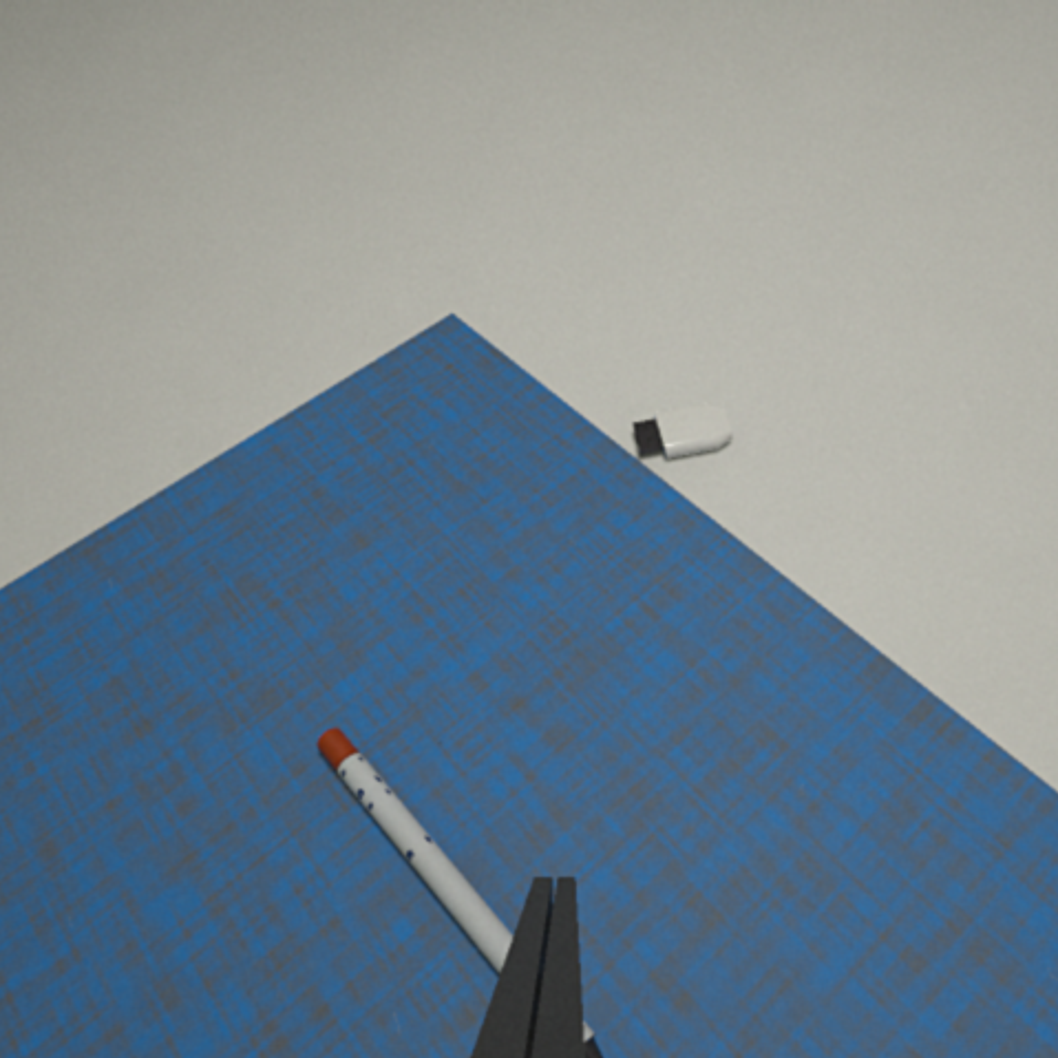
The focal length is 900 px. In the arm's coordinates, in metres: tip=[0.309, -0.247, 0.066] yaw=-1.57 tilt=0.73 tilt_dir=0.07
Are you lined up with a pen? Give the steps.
Pen: at (425, 855)
Going straight down, the gripper lands at: (605, 1010)
Gap right in the image: about -0.049 m
Gap up in the image: about 0.037 m
Image right, in the arm's axes = (cos(yaw), sin(yaw)) = (cos(-1.57), sin(-1.57)) = (0.001, -1.000)
Image up, in the arm's axes = (-sin(yaw), cos(yaw)) = (1.000, 0.001)
Move = gap right * image right + gap up * image up = -0.049 * (0.001, -1.000) + 0.037 * (1.000, 0.001) = (0.037, 0.049) m
New position = tip + move = (0.309, -0.247) + (0.037, 0.049) = (0.346, -0.198) m
Length of the move = sqrt(0.037^2 + 0.049^2) = 0.061 m
Lined up (within 0.02 m)? 0.061 >= 0.02, so no
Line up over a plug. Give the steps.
Plug: at (683, 431)
Going straight down, the gripper lands at: (605, 1010)
Gap right in the image: about 0.030 m
Gap up in the image: about 0.190 m
Image right, in the arm's axes = (cos(yaw), sin(yaw)) = (cos(-1.57), sin(-1.57)) = (0.001, -1.000)
Image up, in the arm's axes = (-sin(yaw), cos(yaw)) = (1.000, 0.001)
Move = gap right * image right + gap up * image up = 0.030 * (0.001, -1.000) + 0.190 * (1.000, 0.001) = (0.190, -0.030) m
New position = tip + move = (0.309, -0.247) + (0.190, -0.030) = (0.499, -0.277) m
Length of the move = sqrt(0.190^2 + (-0.030)^2) = 0.192 m
Lined up to begin with (within 0.02 m)? 0.192 >= 0.02, so no
